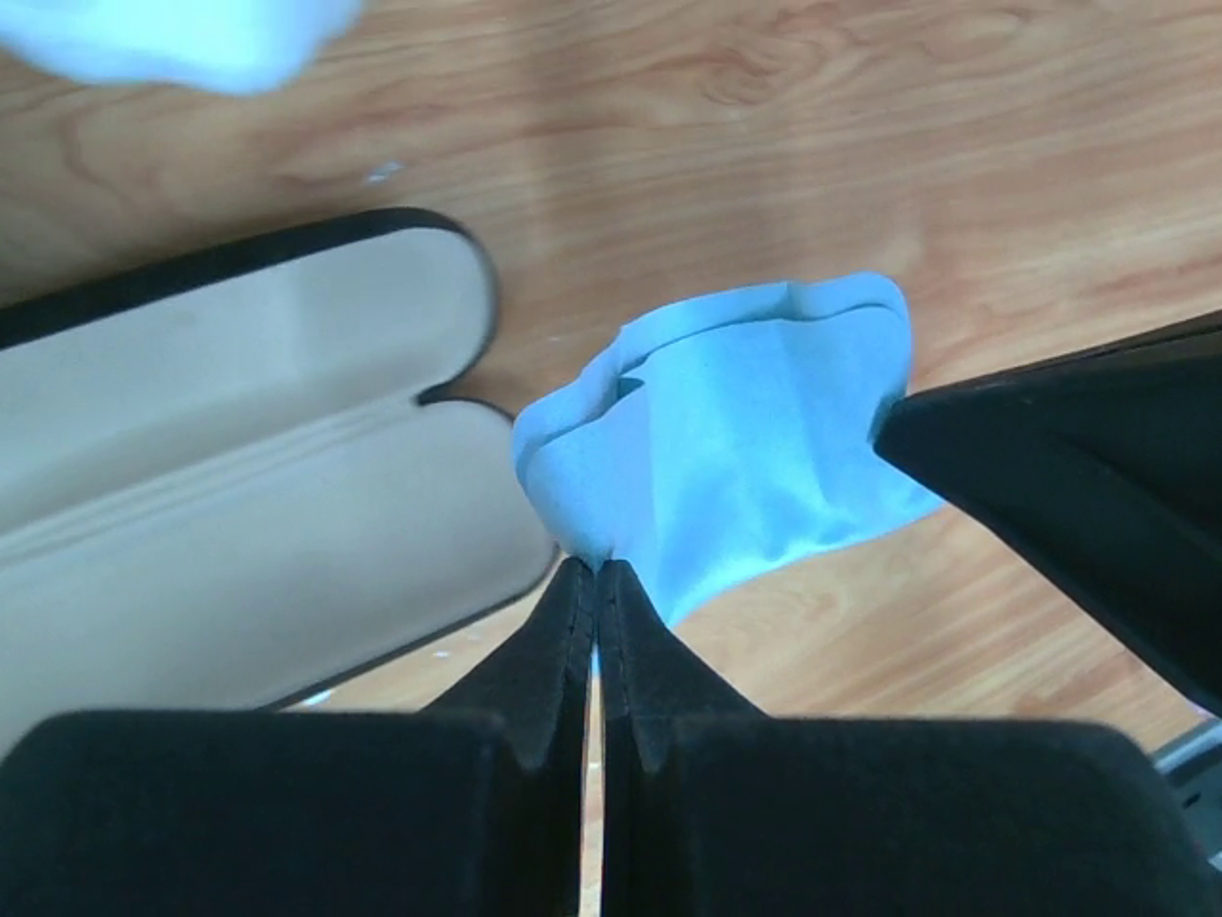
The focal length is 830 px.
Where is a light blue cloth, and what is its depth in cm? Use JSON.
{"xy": [705, 472], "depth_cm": 16.6}
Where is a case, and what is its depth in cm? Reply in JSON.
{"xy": [170, 444], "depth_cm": 21.3}
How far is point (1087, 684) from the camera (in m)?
0.396
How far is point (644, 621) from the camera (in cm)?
10.8
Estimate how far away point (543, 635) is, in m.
0.102
